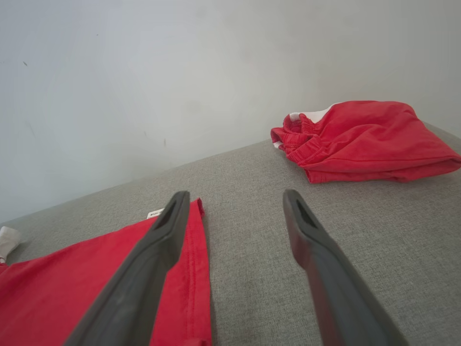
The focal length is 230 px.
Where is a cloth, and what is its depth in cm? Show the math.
Position in the image: (361, 141)
Endpoints: (273, 143), (441, 140)
Size in the image = sqrt((441 - 273)**2 + (143 - 140)**2) = 168 px
Actual size ~ 18.2 cm
Distance from the camera = focal length * actual size / size in the image = 230 * 18.2 / 168 = 24.9 cm
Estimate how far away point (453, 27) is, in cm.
45.2
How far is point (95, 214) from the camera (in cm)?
32.9
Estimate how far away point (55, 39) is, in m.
0.406
